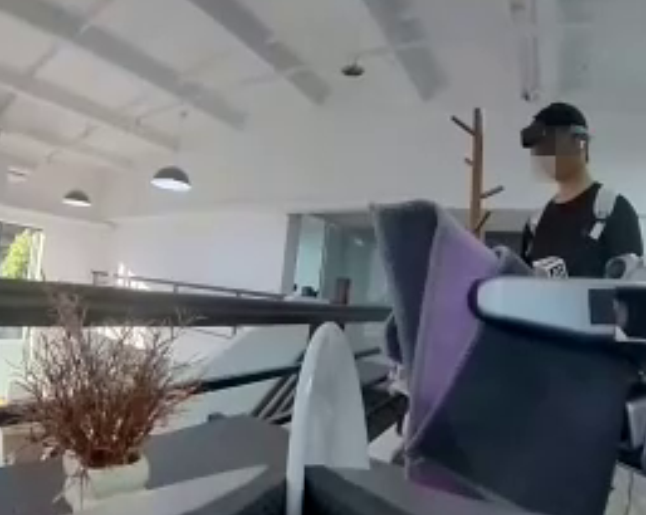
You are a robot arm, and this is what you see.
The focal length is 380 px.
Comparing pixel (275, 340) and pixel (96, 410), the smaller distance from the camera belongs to pixel (96, 410).
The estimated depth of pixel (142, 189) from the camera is six hundred seventy-one centimetres.
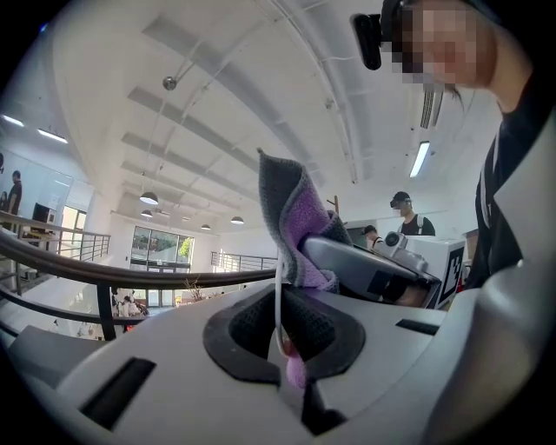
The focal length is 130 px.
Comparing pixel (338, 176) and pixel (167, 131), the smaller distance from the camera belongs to pixel (167, 131).
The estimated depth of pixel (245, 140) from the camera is three hundred three centimetres.
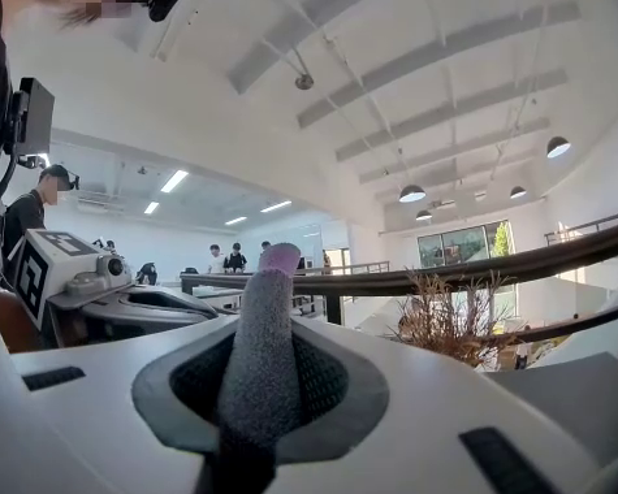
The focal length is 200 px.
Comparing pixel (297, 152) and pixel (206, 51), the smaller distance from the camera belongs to pixel (206, 51).
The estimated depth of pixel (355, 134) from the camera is four hundred four centimetres.
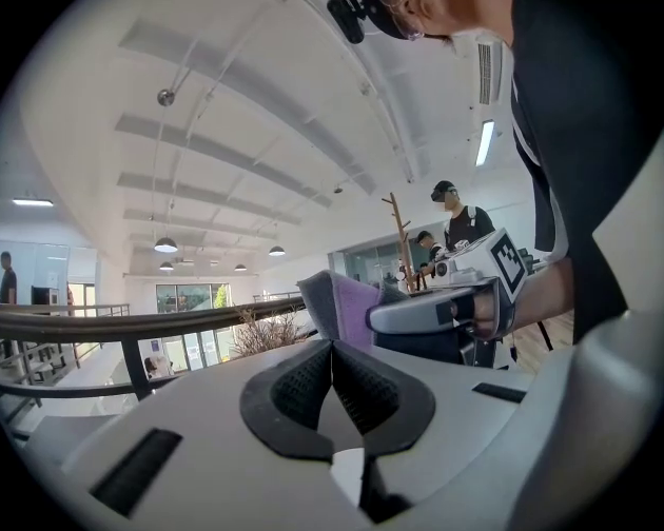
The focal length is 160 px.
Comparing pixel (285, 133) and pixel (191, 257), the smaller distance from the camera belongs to pixel (285, 133).
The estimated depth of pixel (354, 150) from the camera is two hundred eighty-nine centimetres.
